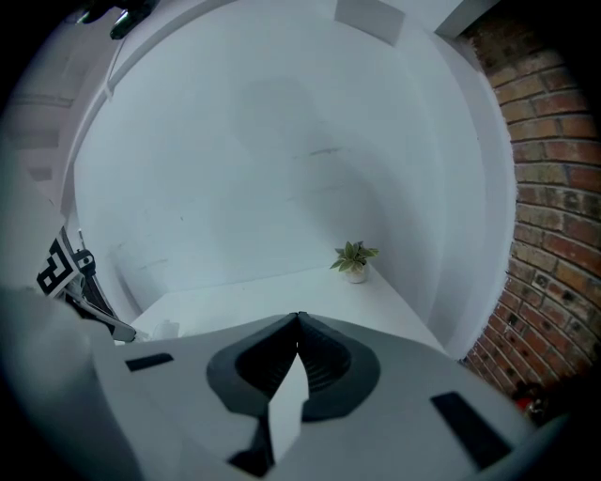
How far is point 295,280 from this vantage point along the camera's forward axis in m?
0.363

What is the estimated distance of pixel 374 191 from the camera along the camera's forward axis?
33.2 centimetres

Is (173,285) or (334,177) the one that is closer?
(334,177)

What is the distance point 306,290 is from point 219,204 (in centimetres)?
32.5

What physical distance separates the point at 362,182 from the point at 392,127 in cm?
18.9

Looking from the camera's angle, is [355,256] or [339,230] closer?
[355,256]

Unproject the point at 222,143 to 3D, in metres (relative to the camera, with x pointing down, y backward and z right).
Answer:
(-0.267, -0.308, -0.211)

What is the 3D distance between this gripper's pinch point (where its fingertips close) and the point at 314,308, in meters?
0.168

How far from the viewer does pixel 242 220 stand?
1.201 ft

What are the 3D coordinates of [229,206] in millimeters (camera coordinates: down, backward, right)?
(-98, -357, -192)

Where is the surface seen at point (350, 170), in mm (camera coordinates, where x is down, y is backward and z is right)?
(-180, -322, 126)

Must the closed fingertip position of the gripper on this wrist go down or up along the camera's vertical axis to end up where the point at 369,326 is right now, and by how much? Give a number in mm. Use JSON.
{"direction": "down", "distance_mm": 75}

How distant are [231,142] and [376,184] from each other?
1.299 feet

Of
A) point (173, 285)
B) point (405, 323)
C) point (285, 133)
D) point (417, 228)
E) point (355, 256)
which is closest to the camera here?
point (405, 323)

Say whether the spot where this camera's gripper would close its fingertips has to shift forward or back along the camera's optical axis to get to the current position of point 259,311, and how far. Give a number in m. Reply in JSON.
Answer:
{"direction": "forward", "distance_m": 0.172}

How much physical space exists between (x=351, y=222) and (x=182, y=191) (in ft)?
1.652

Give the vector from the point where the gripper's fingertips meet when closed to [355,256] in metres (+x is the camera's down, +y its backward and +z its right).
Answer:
(-0.024, -0.166, 0.117)

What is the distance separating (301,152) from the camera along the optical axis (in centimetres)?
31.5

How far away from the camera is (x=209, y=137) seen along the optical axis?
0.302m

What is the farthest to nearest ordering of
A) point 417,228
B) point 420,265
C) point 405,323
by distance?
point 420,265
point 417,228
point 405,323

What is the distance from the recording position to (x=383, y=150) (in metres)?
0.301

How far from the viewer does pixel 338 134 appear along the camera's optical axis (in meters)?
0.298

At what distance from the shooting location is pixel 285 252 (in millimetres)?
386

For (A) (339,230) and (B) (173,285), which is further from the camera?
(B) (173,285)

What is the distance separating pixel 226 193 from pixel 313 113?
0.307 m

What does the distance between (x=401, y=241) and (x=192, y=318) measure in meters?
0.612

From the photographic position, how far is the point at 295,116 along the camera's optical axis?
288 mm
